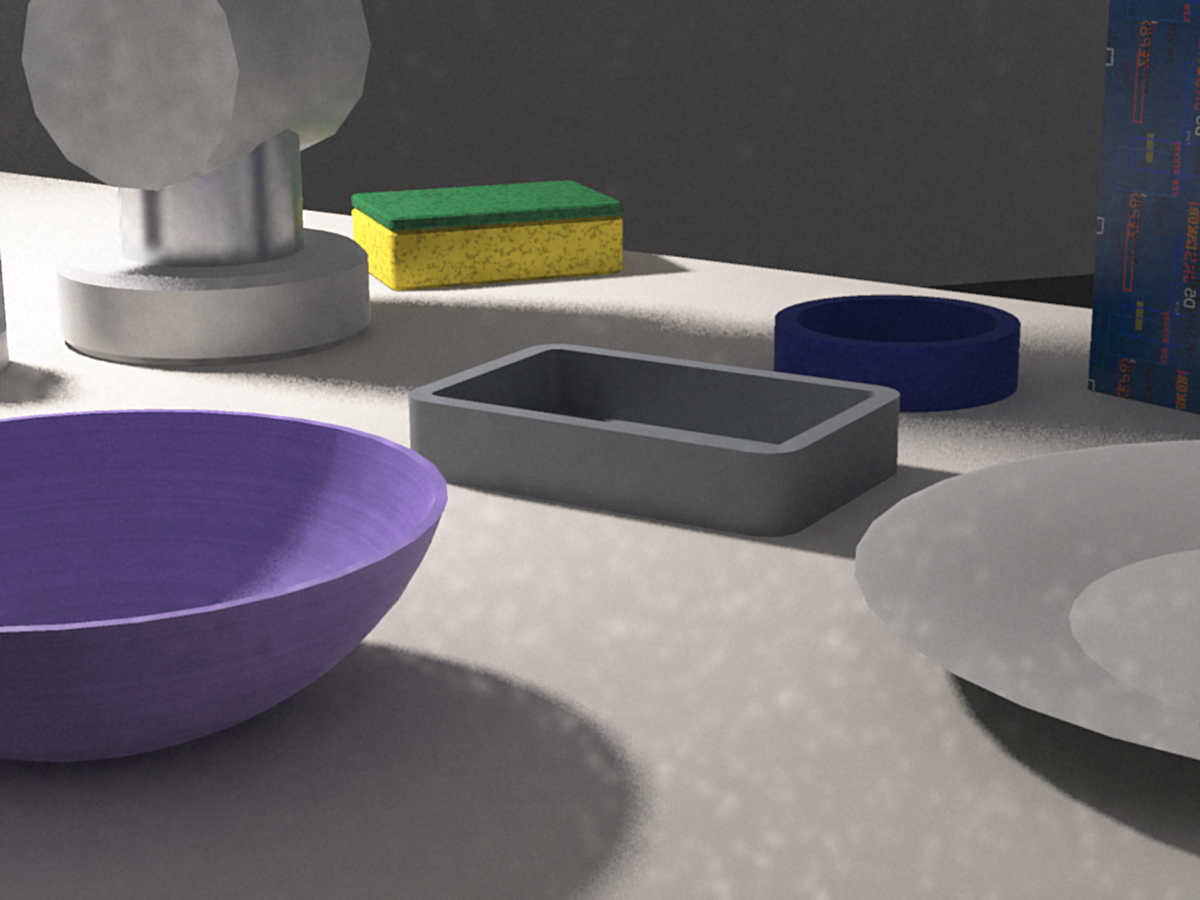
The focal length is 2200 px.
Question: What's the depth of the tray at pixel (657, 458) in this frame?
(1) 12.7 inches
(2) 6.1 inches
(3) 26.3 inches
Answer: 3

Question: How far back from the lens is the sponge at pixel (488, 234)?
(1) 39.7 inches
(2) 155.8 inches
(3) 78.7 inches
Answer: 1

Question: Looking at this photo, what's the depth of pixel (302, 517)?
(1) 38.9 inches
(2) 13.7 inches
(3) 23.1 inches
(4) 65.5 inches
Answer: 3

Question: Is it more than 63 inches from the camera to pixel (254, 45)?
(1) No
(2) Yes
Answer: 1

